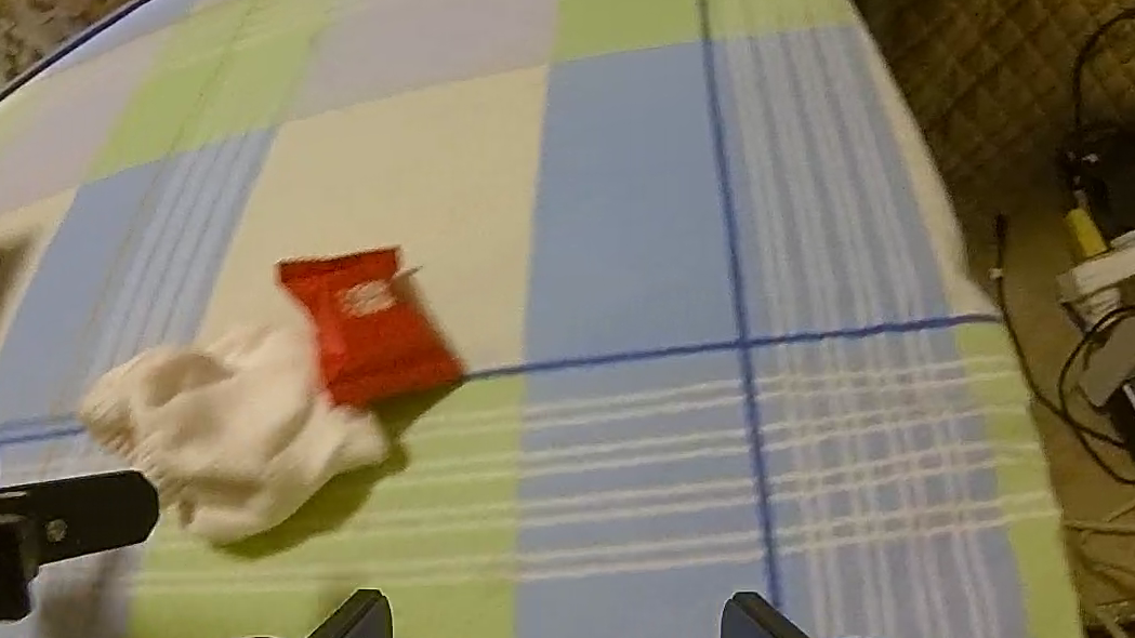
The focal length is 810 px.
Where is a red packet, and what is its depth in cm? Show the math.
Pixel: (381, 346)
Opposite edges: (318, 343), (417, 301)
Span in the image = sqrt((417 - 318)**2 + (343 - 301)**2) = 108 px
Real span ~ 3.8 cm
Distance = focal length * real span / span in the image = 810 * 3.8 / 108 = 28.5 cm
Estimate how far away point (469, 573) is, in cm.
24.3
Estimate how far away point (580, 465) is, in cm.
25.3
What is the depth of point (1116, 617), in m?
0.46
